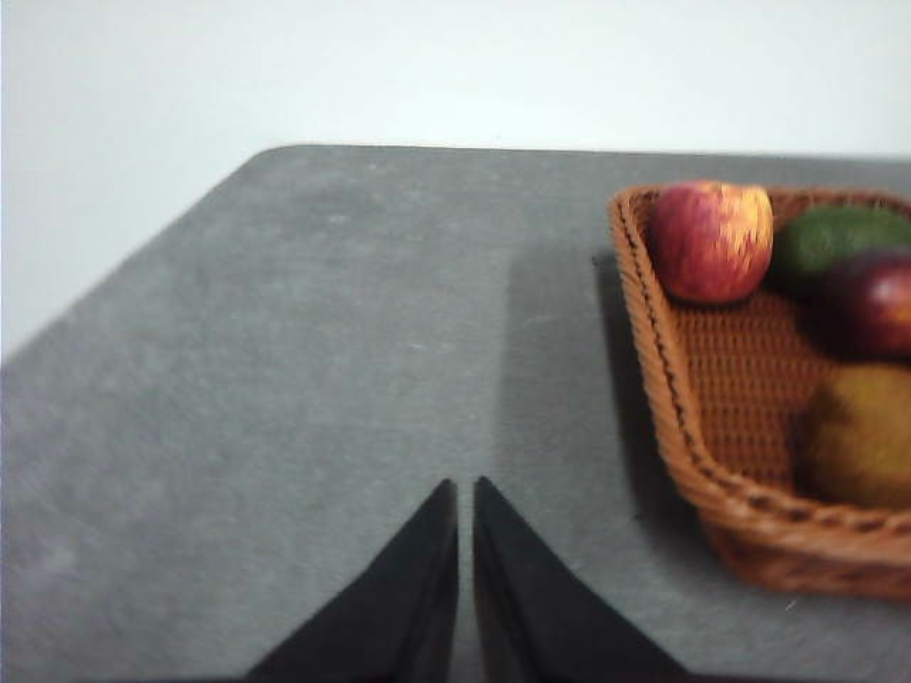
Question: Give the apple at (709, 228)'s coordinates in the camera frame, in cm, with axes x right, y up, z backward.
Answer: (13.6, 6.4, -36.2)

